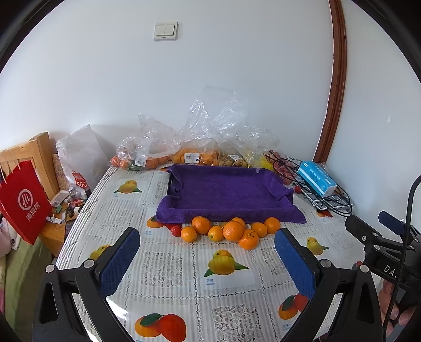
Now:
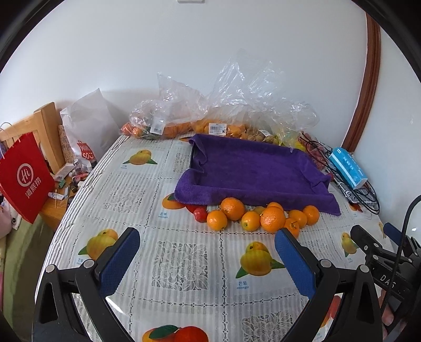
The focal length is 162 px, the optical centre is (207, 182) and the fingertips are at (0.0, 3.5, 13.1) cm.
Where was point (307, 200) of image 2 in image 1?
[270, 213]
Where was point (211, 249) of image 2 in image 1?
[185, 256]
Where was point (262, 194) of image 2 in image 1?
[227, 212]
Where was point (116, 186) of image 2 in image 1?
[109, 211]
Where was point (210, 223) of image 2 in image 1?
[183, 237]
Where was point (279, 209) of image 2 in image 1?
[237, 222]
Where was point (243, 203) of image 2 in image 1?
[209, 220]
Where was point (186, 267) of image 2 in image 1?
[166, 270]
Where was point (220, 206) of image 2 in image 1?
[191, 223]
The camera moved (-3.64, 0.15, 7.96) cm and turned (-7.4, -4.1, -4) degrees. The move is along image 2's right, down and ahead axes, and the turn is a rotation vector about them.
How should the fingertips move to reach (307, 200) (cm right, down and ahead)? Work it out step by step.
Match in image 1: (270, 213)
Lens distortion: too large to triangulate
Depth ≈ 29.4 cm
Right of the camera ≈ 21.1 cm
Down from the camera ≈ 3.9 cm
Offset = (right, down, depth) - fingertips = (21.1, 3.9, 29.4) - (0.0, 3.5, 13.1) = (21.1, 0.4, 16.3) cm
Between the fingers? no
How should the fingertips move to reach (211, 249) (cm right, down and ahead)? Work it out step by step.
Match in image 1: (185, 256)
Lens distortion: too large to triangulate
Depth ≈ 23.2 cm
Right of the camera ≈ 0.6 cm
Down from the camera ≈ 10.2 cm
Offset = (right, down, depth) - fingertips = (0.6, 10.2, 23.2) - (0.0, 3.5, 13.1) = (0.6, 6.7, 10.1) cm
Between the fingers? no
